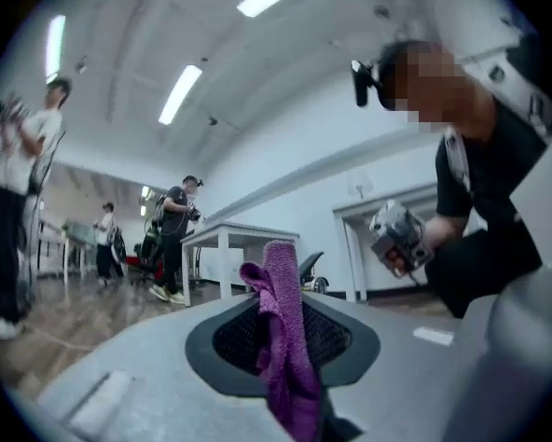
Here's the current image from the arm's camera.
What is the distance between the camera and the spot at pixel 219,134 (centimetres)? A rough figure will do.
~261 centimetres
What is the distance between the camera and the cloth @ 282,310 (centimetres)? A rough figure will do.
~8 centimetres
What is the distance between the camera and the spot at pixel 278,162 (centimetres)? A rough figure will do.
~182 centimetres
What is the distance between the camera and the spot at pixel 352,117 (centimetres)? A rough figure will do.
~122 centimetres
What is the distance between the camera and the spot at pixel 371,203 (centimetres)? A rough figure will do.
~68 centimetres
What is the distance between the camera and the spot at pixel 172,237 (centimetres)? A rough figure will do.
~150 centimetres
